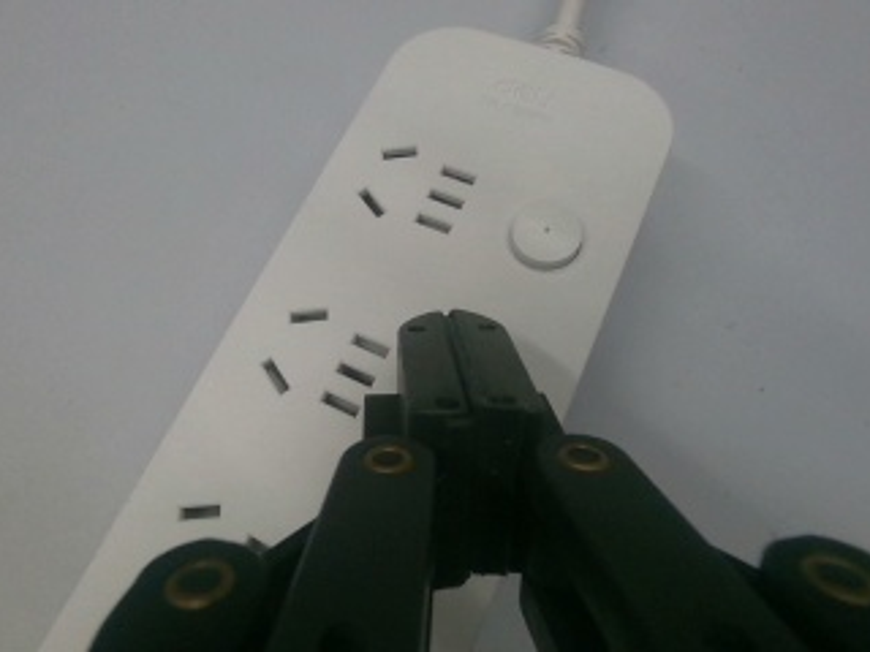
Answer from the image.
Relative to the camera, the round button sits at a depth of 11.8 cm.
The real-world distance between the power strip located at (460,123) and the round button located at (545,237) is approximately 3.4 cm.
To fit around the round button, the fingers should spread 1.5 cm.
